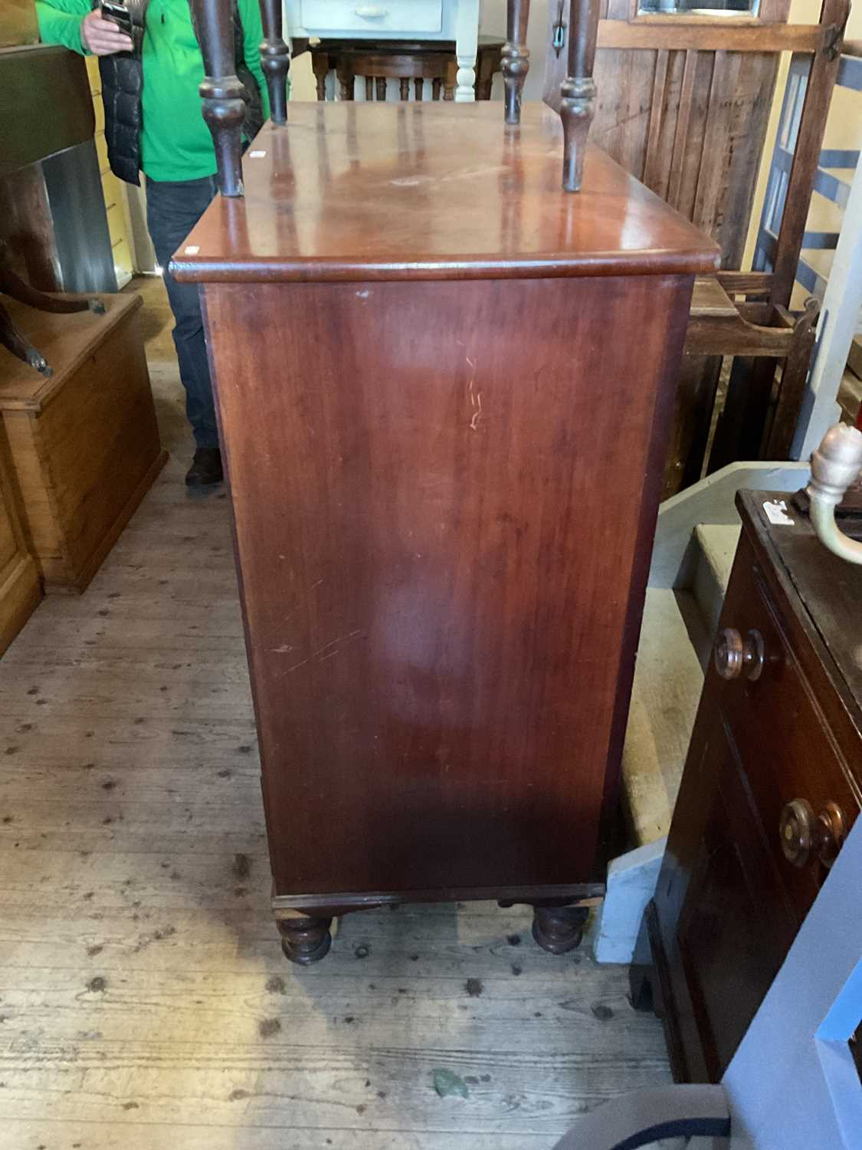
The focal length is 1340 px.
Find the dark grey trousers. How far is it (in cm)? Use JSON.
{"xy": [184, 298], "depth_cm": 368.2}
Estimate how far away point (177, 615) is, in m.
3.331
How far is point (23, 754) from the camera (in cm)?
287.8
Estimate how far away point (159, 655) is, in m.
3.181
